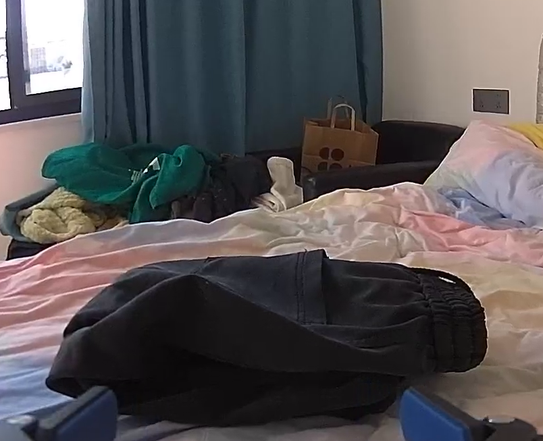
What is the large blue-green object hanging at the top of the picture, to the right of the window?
A curtain
80 inches — is the spot at (127,203) closer than that to the camera? True or false?
True
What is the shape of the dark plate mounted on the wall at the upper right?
The dark plate on the wall is rectangular.
I need to know: is the black shorts at (273,338) nearer the camera than the spot at (495,275) is? True or false?
True
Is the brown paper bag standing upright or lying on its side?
Standing upright
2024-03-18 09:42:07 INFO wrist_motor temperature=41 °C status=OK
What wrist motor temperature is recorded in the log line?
The recorded wrist motor temperature is 41 °C.
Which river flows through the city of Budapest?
The Danube flows through Budapest.
